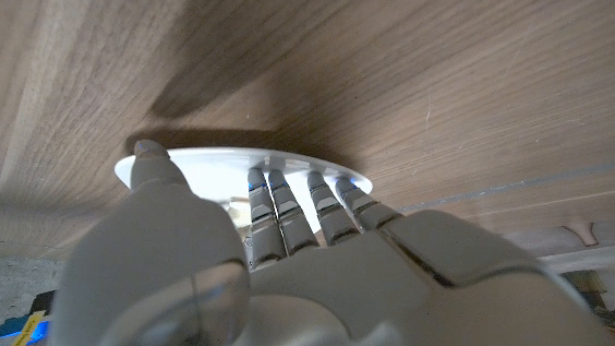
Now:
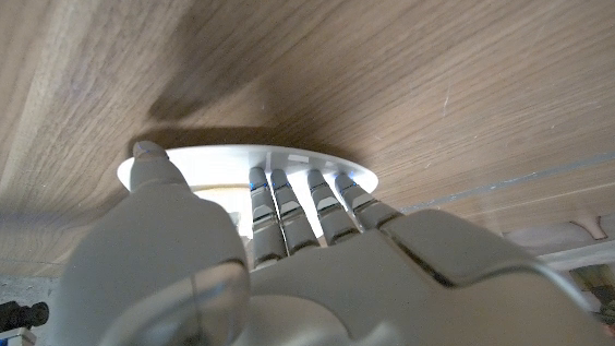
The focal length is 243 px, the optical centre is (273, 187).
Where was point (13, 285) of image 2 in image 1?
[19, 266]
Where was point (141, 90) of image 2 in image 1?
[128, 98]
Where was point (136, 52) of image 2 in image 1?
[122, 65]
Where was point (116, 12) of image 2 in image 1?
[99, 30]
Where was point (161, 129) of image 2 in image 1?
[151, 133]
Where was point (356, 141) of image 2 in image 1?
[341, 148]
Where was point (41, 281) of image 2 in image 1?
[46, 262]
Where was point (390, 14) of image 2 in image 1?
[366, 37]
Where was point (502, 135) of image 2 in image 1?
[486, 147]
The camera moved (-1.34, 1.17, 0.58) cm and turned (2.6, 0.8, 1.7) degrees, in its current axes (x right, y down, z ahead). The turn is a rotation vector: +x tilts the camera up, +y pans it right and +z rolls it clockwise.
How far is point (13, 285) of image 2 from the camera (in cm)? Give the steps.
Same point in image 1: (19, 266)
Lens distortion: small, but non-square pixels can throw off triangulation
Depth ≈ 65.4 cm
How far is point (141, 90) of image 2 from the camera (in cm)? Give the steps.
Same point in image 1: (128, 98)
Lens distortion: small, but non-square pixels can throw off triangulation
Depth ≈ 13.8 cm
